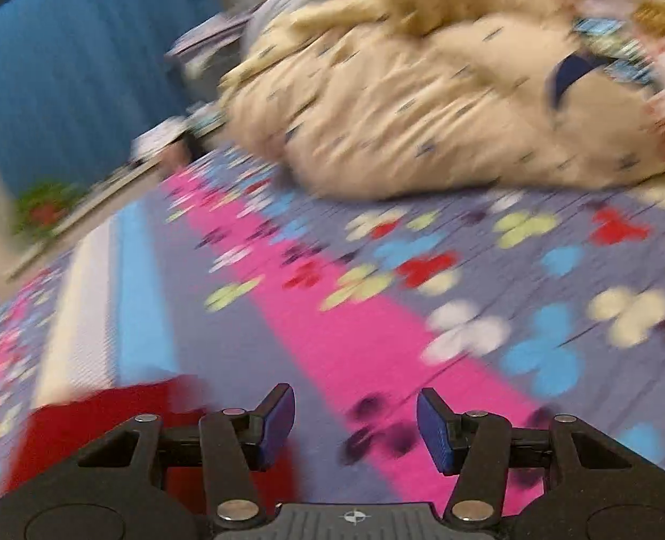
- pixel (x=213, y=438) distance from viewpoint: 0.079 m
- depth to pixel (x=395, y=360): 0.329 m
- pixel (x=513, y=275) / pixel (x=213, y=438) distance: 0.341 m
